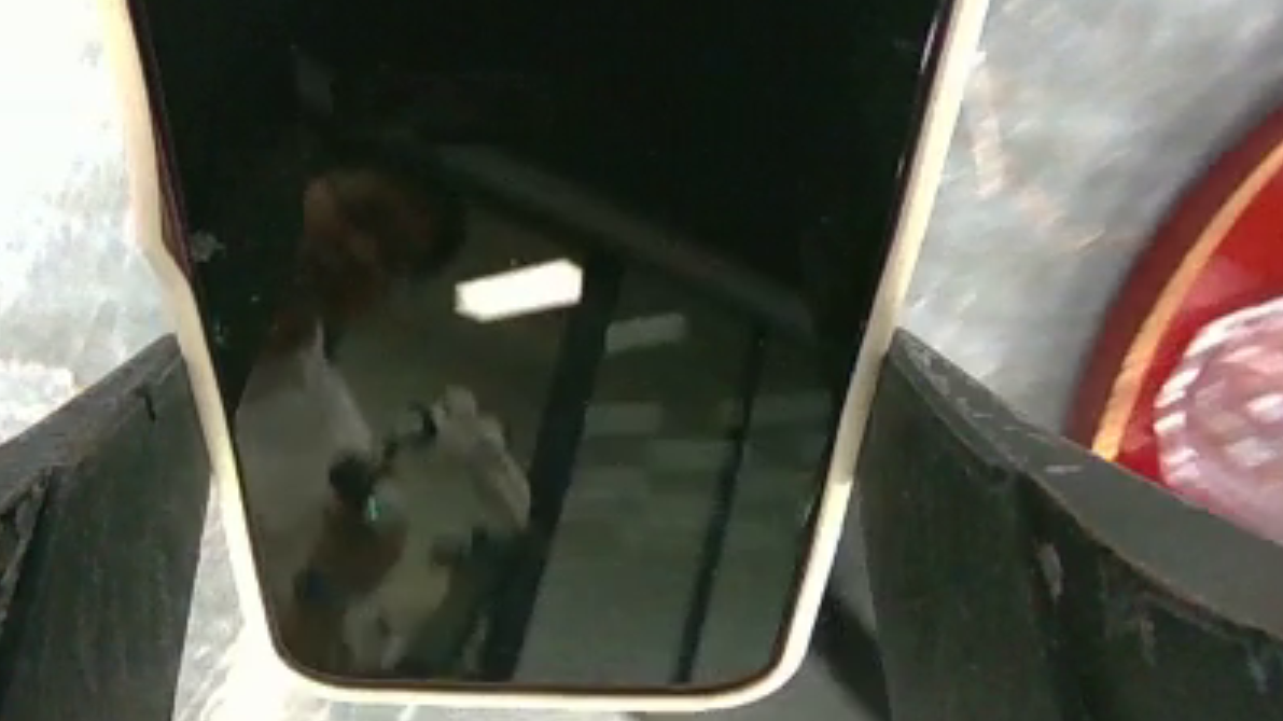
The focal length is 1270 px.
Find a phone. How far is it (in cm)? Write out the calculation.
Location: (538, 75)
Opposite edges: (124, 97), (951, 124)
Span in pixels = √((951 - 124)² + (124 - 97)²) = 827 px
Real span ≈ 7.7 cm
Distance = focal length × real span / span in pixels = 1270 × 7.7 / 827 = 11.8 cm
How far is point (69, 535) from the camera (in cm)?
10.0
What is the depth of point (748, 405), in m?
0.141
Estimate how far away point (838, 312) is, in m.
0.133
